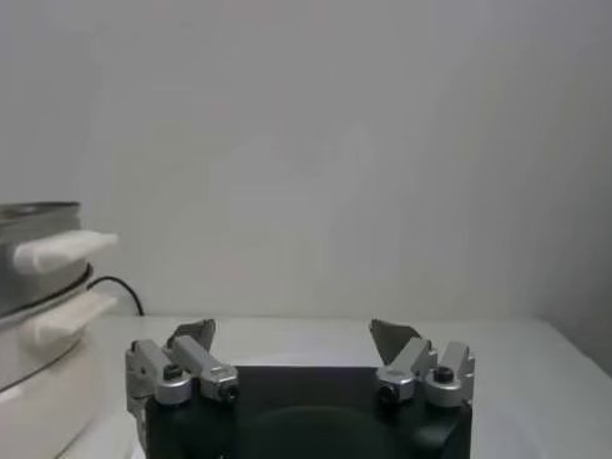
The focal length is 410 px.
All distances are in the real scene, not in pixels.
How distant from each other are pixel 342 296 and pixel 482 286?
0.21 meters

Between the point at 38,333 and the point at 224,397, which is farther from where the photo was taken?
the point at 38,333

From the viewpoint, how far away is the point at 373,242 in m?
0.63

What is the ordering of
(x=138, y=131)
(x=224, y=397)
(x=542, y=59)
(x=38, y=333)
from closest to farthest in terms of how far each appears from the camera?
(x=224, y=397) → (x=38, y=333) → (x=542, y=59) → (x=138, y=131)

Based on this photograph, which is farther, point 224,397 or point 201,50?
point 201,50

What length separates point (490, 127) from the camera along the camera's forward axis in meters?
0.58

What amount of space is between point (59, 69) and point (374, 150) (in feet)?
1.74

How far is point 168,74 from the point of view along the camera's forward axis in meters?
0.62

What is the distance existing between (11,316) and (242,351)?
30.5 centimetres

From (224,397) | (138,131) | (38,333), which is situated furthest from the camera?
(138,131)

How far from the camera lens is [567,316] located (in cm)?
62.3

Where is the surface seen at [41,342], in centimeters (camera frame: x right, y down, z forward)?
(-21.6, 9.2, 31.4)

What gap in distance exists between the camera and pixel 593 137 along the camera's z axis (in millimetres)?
573

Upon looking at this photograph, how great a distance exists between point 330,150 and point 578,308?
427 mm

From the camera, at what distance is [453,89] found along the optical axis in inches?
22.77

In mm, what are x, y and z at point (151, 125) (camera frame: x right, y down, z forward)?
(-250, -168, 639)

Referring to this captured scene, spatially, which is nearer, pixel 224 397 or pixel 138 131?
pixel 224 397

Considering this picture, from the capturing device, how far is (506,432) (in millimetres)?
377

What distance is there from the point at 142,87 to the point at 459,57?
18.52 inches

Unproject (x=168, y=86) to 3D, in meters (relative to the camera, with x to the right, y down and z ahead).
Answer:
(-0.216, -0.223, 0.624)

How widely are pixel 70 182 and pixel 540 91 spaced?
736 millimetres

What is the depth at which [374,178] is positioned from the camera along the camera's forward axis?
2.014 feet

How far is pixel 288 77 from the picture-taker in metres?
0.60
